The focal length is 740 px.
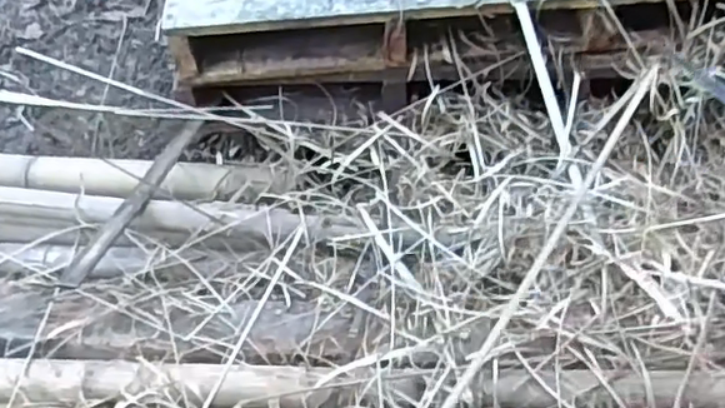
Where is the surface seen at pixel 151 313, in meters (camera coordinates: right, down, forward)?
(-0.265, 0.137, 0.933)

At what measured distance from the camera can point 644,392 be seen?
737 millimetres

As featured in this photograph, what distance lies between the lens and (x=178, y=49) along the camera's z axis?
42.20 inches

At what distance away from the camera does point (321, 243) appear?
0.940 m

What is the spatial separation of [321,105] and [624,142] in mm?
474

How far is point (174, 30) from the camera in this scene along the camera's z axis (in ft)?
3.444

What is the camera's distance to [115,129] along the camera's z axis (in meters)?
1.382

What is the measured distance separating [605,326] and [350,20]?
1.759ft

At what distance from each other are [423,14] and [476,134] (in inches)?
7.39

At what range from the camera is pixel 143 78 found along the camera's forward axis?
1.450 metres

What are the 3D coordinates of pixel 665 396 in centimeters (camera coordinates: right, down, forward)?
(31.0, 19.7, 76.1)

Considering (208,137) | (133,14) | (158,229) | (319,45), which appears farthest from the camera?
(133,14)

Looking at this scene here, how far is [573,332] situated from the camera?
784mm

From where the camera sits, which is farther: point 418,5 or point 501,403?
point 418,5

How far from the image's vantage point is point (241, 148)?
133.4 cm

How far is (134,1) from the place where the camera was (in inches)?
60.93

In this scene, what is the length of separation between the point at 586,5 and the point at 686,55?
0.153 m

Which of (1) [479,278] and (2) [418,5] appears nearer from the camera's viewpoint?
(1) [479,278]

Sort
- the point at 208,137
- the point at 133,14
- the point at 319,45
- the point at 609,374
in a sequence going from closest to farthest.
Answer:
the point at 609,374 < the point at 319,45 < the point at 208,137 < the point at 133,14

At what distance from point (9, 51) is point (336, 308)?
0.985 meters

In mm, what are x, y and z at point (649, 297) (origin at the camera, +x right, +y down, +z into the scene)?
(319, 104, 827)

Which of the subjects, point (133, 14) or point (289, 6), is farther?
point (133, 14)

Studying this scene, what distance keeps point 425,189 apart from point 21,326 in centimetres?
55.2
